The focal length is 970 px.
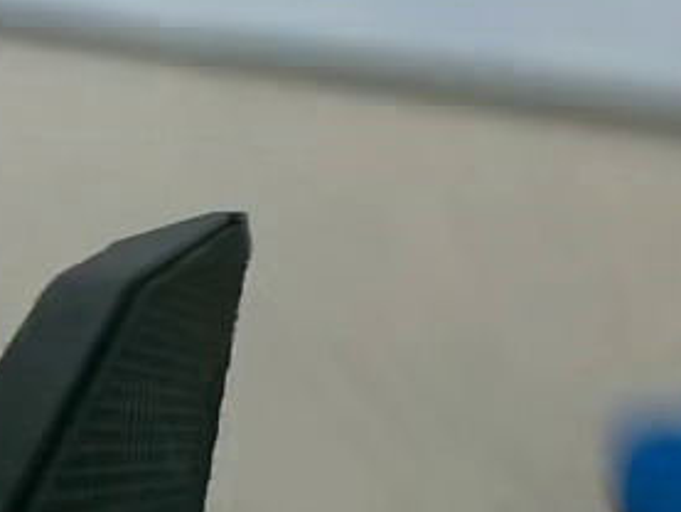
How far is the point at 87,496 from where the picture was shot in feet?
0.226

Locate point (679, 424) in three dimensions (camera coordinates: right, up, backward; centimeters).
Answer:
(6.1, -3.0, -17.2)

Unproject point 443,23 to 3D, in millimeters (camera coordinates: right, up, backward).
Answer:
(24, 55, -226)

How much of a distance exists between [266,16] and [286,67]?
0.015 meters

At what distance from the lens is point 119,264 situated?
3.25 inches

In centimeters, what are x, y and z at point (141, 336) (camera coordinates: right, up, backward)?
(-1.5, -0.6, -7.6)

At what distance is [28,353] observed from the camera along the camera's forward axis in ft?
0.235

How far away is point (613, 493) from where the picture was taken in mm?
168

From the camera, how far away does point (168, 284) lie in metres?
0.081

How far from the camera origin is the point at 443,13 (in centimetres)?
22.4

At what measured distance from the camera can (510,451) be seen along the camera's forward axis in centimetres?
17.4

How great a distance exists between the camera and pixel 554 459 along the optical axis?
0.172 m

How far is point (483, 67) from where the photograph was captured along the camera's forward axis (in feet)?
0.744
